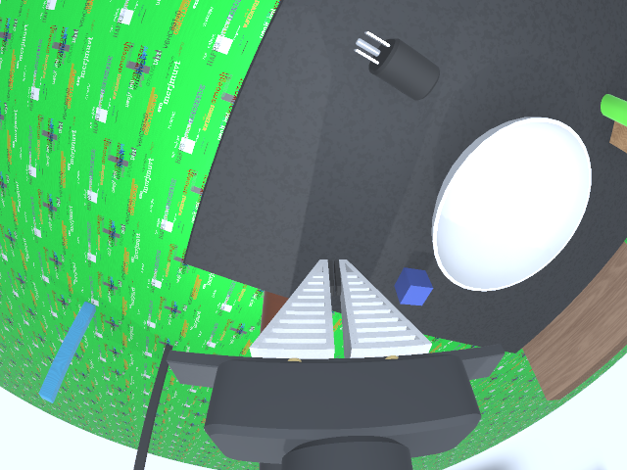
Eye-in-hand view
Question: Need the camera-distance difference: the surface at (x=174, y=115) minus the bowl at pixel (x=510, y=203). [inches] Use a full sentence.
Answer: Measured from the camera, the surface at (x=174, y=115) sits behind the bowl at pixel (x=510, y=203) by 20.1 inches.

Question: What's the distance from my viewpoint to the surface at (x=512, y=299) (inches)? Use a full sentence.
Answer: The surface at (x=512, y=299) is at a depth of 13.0 inches.

Question: What distance separates the cube at pixel (x=412, y=287) from the camera (inches)? Use a full sentence.
Answer: The range from the camera to the cube at pixel (x=412, y=287) is 10.5 inches.

Question: Depth comparison between the surface at (x=101, y=36) and the charger at pixel (x=401, y=67): which is farther? Use a full sentence.
Answer: Checking the surface at (x=101, y=36) against the charger at pixel (x=401, y=67), the farther from the camera turns out to be the surface at (x=101, y=36).

Question: What's the range from the camera to the surface at (x=389, y=76) (inches)? Use a full sentence.
Answer: From the lens, the surface at (x=389, y=76) is about 6.2 inches away.

Question: Pick the nearer of the surface at (x=164, y=186) and the surface at (x=444, y=109). Use a full sentence.
Answer: Comparing how far the surface at (x=164, y=186) and the surface at (x=444, y=109) are from the camera, the nearer is the surface at (x=444, y=109).

